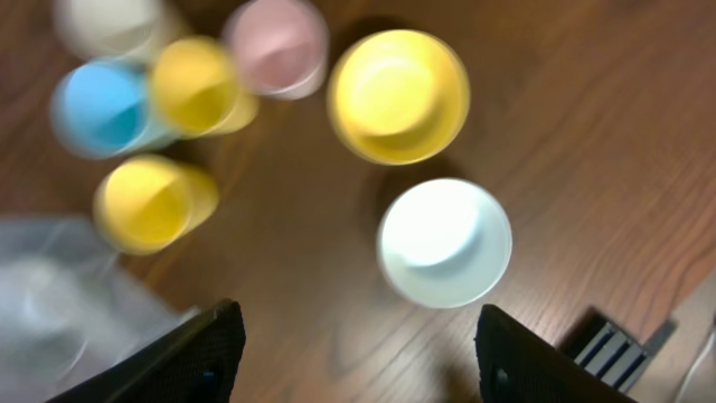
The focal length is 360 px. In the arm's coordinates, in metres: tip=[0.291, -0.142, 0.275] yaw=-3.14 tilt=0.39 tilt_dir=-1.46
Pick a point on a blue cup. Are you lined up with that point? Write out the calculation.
Blue cup: pixel (105, 121)
Spot straight below the gripper: (368, 221)
Offset right in the image ≈ -0.242 m
Offset up in the image ≈ 0.094 m
Image right, in the arm's axes = (cos(yaw), sin(yaw)) = (cos(-3.14), sin(-3.14)) = (-1.000, -0.002)
Image up, in the arm's axes = (-sin(yaw), cos(yaw)) = (0.002, -1.000)
Move = offset right × image right + offset up × image up = -0.242 × (-1.000, -0.002) + 0.094 × (0.002, -1.000) = (0.242, -0.094) m
New position = tip + move = (0.291, -0.142) + (0.242, -0.094) = (0.533, -0.236) m
Distance to move = √(0.242² + (-0.094)²) = 0.260 m
Lined up (within 0.02 m)? 0.260 ≥ 0.02, so no
